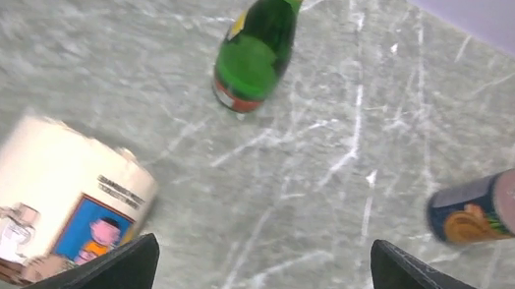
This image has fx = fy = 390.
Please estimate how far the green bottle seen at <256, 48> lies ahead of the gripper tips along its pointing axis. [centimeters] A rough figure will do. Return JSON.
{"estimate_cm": 23}
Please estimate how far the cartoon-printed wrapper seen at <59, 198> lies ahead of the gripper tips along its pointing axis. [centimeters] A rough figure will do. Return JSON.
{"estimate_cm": 8}
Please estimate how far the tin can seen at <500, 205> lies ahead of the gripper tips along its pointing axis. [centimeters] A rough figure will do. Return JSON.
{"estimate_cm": 17}
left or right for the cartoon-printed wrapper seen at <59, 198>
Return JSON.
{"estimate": "left"}
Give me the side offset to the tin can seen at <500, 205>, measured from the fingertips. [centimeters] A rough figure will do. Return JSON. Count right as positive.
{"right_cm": 23}
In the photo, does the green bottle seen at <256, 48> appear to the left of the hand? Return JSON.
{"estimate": true}
